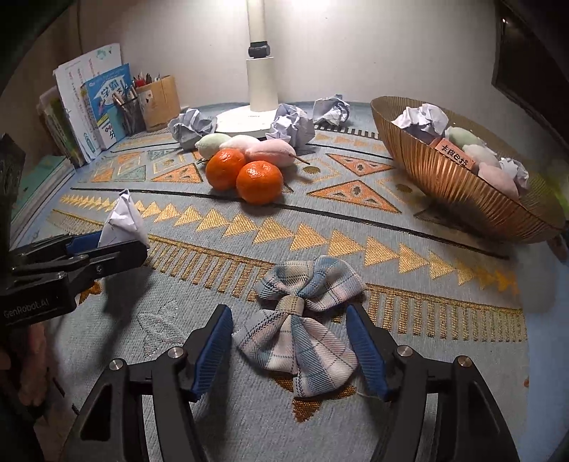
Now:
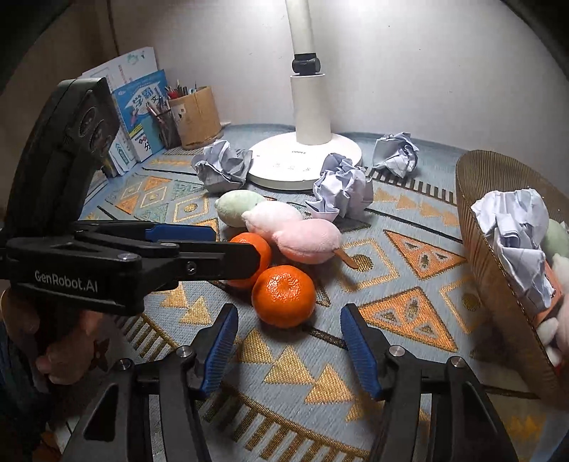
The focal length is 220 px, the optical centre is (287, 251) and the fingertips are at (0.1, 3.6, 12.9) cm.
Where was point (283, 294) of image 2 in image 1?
[260, 172]
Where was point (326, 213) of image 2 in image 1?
[281, 138]
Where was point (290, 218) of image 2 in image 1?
[256, 142]
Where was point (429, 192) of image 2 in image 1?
[360, 134]
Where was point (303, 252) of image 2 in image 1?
[270, 153]
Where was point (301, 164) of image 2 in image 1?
[257, 122]
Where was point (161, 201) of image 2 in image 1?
[138, 165]
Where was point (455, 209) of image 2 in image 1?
[381, 142]
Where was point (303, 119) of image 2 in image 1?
[257, 93]
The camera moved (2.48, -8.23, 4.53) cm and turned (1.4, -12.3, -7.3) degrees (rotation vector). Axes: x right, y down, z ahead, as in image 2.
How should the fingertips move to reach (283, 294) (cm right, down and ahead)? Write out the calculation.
Same point in image 1: (260, 172)
Lens distortion: small
Without the rotation = (260, 172) rotated by (-1.4, 12.3, 7.3) degrees = (317, 178)
Parallax in y = 178 - 294 = -116 px
Pixels from centre = 178 - 251 = -73 px
Depth = (focal length × move down - pixels from centre × move ahead) / parallax = (220 × (-8.23) - (-73) × 4.53) / (-116) = (-1810.6 - (-330.69)) / (-116) = -1479.91 / (-116) = 12.8 cm
Right of the camera = (x - centre x) × depth / focal length = (283 - 287) × 12.8 / 220 = -0.2 cm
Down from the camera = (y - centre y) × depth / focal length = (294 - 251) × 12.8 / 220 = 2.5 cm
From the fingertips = (right, down, depth) - fingertips = (-0.2, 2.5, 12.8) - (0.1, 3.6, 12.9) = (-0.3, -1.1, -0.1) cm
Between the fingers? maybe
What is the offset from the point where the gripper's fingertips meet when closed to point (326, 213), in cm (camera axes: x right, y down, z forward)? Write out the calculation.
Same point in image 1: (281, 138)
Lens distortion: too large to triangulate
Depth by eye ≈ 16.4 cm
Right of the camera = (x - centre x) × depth / focal length = (326 - 287) × 16.4 / 220 = 2.9 cm
Down from the camera = (y - centre y) × depth / focal length = (213 - 251) × 16.4 / 220 = -2.8 cm
From the fingertips = (right, down, depth) - fingertips = (2.9, -2.8, 16.4) - (0.1, 3.6, 12.9) = (2.8, -6.4, 3.5) cm
Between the fingers? no
